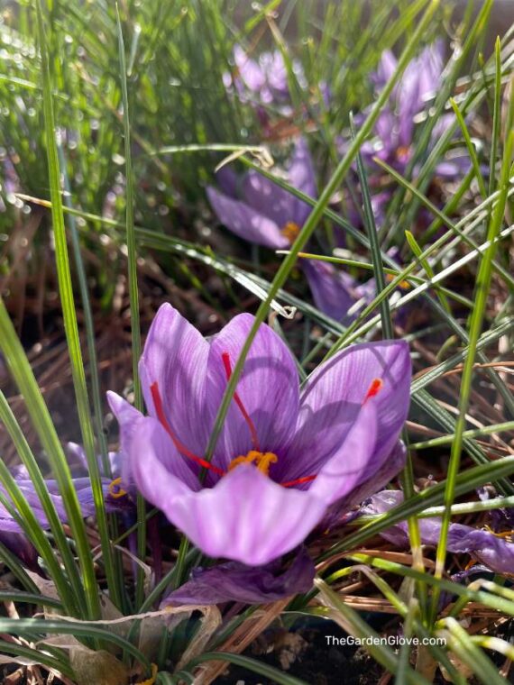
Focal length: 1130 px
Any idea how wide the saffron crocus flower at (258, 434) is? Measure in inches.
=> 2.2 inches.
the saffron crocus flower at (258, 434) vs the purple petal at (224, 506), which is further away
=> The saffron crocus flower.
